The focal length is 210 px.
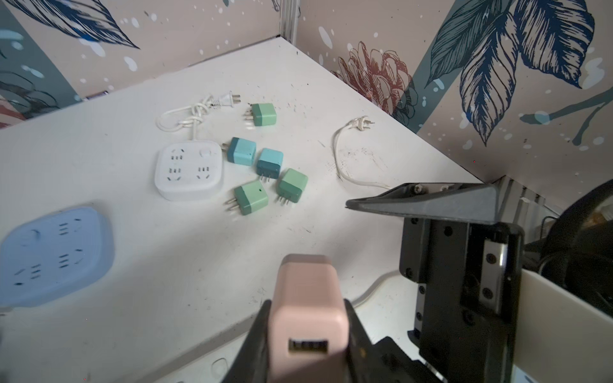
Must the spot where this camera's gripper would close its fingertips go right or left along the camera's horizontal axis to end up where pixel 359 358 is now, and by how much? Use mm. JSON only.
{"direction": "right", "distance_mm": 17}

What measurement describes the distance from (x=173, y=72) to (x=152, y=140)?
0.675 feet

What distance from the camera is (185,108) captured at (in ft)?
1.483

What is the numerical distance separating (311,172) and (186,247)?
24.2 centimetres

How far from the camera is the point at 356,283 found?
1.079 ft

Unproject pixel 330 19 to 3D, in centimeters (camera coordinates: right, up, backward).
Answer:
(7.0, 43.4, -59.7)

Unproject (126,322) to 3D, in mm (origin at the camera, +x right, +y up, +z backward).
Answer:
(-217, -154, -260)

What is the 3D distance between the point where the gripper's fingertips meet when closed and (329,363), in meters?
0.027

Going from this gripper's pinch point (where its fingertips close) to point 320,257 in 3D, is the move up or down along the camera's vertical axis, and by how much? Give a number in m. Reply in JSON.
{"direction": "up", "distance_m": 0.020}

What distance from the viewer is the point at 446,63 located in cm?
46.8

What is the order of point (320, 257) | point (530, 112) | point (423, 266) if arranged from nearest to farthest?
point (320, 257)
point (423, 266)
point (530, 112)

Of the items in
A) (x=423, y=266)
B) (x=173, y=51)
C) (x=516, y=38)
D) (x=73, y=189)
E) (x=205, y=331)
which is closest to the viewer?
(x=423, y=266)

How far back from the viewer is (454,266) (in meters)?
0.148

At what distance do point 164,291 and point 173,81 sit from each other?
42.5cm

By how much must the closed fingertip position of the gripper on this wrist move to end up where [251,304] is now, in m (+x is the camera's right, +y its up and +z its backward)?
(-0.072, -0.098, -0.198)

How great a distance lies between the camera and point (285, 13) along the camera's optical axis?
26.32 inches

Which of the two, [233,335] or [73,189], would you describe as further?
[73,189]

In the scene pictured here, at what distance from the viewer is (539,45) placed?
36.6 cm

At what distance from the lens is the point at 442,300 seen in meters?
0.153

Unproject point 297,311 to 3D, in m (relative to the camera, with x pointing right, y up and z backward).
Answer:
(-0.002, -0.037, -0.067)

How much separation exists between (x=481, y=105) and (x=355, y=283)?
0.454 meters

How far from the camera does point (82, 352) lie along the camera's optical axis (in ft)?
0.788

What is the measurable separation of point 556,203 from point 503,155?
151mm

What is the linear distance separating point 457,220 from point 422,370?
0.343 feet

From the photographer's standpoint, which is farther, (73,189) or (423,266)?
(73,189)

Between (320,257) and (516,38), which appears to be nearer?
(320,257)

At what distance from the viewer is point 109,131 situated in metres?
0.395
